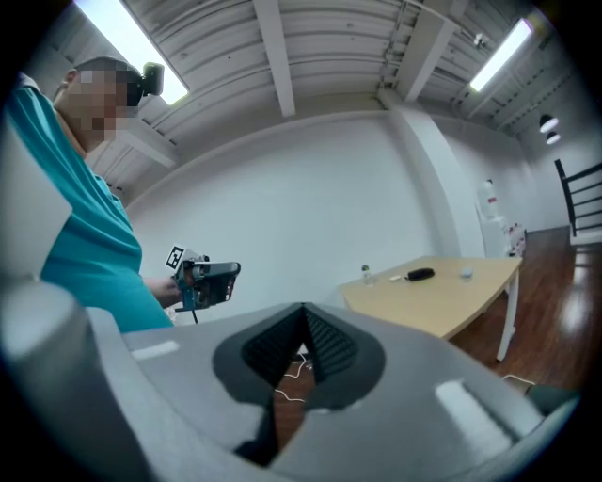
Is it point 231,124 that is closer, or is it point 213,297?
point 213,297

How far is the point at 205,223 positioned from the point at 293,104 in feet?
5.191

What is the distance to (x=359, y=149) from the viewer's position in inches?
52.85

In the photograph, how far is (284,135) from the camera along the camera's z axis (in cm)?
141.1

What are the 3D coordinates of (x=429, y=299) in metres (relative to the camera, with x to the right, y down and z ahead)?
(0.584, 0.285, 0.498)

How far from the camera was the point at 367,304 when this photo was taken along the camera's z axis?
27.45 inches

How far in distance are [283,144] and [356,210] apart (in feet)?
3.489

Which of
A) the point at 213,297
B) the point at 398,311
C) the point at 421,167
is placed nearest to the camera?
the point at 213,297

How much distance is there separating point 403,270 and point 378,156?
3.921 feet

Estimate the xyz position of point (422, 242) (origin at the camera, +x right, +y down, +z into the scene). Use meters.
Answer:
(1.251, 0.046, 1.228)

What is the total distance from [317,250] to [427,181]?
4.649ft

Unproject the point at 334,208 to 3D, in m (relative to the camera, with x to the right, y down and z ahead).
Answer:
(0.299, -0.279, 1.313)

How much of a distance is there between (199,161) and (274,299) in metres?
1.875

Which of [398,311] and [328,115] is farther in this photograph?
[328,115]

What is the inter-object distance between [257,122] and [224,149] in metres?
0.494

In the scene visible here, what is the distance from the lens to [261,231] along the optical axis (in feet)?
4.414

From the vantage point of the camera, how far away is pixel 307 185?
4.418ft

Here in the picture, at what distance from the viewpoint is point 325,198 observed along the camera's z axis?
1325mm

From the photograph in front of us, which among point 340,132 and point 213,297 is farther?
point 340,132

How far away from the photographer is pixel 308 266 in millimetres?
1292

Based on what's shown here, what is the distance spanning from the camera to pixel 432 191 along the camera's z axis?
1.165 metres

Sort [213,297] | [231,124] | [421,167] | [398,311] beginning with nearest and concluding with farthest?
[213,297] < [398,311] < [421,167] < [231,124]

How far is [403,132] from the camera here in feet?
4.053
